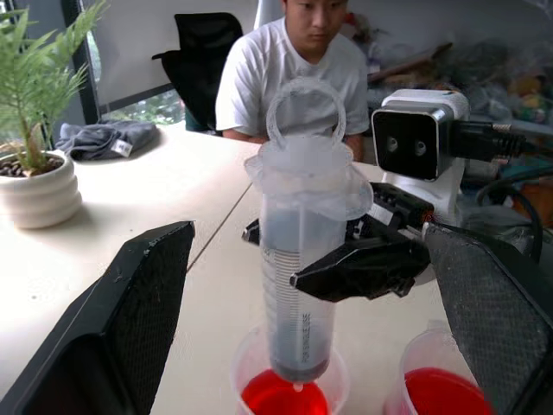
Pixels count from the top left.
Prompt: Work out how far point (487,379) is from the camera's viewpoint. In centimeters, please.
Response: Approximately 7 cm

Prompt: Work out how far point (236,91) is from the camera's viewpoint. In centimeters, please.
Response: Approximately 93 cm

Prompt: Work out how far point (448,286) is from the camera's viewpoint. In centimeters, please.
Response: Approximately 9 cm

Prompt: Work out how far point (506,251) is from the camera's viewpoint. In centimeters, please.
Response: Approximately 7 cm

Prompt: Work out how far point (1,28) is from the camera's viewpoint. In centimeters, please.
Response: Approximately 31 cm

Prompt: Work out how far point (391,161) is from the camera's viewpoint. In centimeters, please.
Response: Approximately 20 cm

